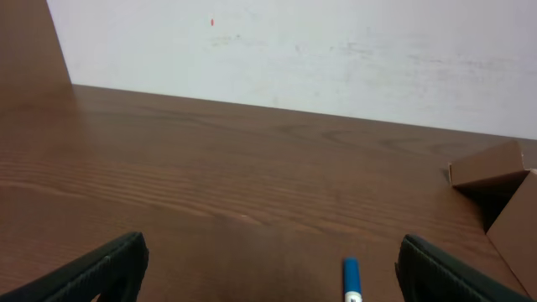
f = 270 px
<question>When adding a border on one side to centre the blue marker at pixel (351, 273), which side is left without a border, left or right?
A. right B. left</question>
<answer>B</answer>
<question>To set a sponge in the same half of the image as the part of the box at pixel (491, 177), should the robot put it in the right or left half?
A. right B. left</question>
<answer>A</answer>
